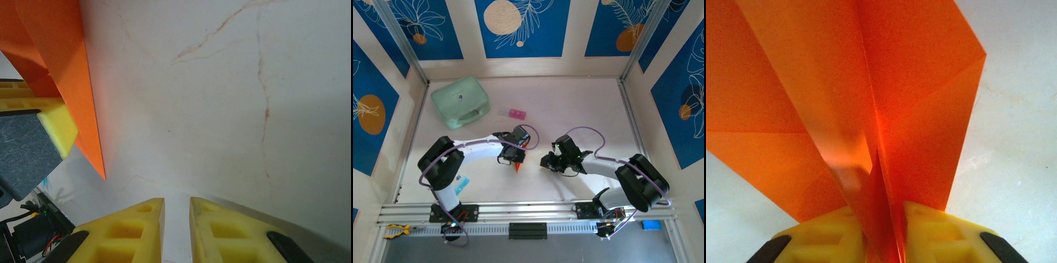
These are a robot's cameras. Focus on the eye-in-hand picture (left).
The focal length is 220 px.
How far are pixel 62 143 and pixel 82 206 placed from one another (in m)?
0.171

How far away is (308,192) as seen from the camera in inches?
2.79

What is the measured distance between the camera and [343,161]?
6.1 cm

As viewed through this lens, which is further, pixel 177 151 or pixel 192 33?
pixel 177 151

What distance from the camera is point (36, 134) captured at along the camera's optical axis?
0.119 meters

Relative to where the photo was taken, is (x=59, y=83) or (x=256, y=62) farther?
(x=59, y=83)

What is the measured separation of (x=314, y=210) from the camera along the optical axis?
0.071m

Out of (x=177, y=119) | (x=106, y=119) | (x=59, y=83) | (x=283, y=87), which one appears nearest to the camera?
(x=283, y=87)

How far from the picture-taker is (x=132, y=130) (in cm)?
13.5

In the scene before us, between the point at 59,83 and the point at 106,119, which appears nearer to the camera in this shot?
the point at 59,83

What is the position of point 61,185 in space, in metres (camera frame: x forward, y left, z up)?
(0.319, 0.168, -0.080)

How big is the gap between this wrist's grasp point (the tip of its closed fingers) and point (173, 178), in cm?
2.8

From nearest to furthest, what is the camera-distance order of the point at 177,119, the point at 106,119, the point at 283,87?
1. the point at 283,87
2. the point at 177,119
3. the point at 106,119

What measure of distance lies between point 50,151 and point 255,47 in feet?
0.406

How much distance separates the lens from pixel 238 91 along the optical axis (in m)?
0.078

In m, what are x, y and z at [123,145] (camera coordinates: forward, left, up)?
(0.149, 0.035, -0.009)

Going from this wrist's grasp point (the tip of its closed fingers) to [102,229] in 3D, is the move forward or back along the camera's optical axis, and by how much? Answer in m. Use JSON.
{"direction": "back", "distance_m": 0.029}

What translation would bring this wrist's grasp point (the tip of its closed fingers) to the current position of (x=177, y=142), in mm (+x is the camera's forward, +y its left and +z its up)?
(15, 0, 28)

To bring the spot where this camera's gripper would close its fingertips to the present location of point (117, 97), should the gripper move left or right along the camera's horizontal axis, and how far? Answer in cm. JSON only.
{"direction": "left", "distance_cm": 3.7}

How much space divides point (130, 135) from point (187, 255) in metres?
0.083

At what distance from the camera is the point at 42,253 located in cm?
37.9

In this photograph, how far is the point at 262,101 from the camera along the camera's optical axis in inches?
2.87

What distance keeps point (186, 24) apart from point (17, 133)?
0.332ft

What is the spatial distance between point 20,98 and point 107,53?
0.191 feet

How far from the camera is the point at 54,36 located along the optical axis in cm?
12.2

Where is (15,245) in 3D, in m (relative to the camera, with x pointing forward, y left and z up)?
(0.354, 0.262, -0.188)

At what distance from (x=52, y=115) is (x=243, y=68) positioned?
0.106 metres
